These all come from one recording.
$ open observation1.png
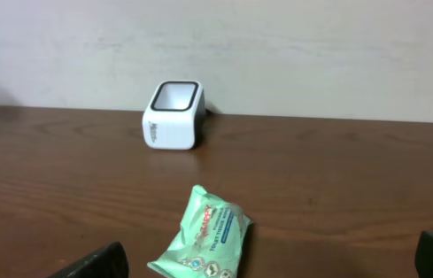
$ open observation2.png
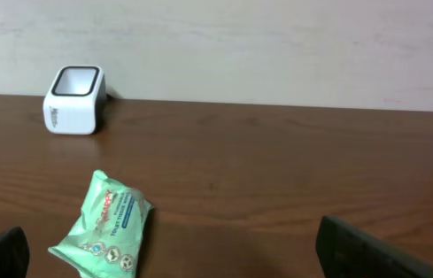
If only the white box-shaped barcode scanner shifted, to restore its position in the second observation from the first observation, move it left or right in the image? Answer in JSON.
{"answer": "left"}

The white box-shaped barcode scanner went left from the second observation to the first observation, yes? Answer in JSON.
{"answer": "no"}

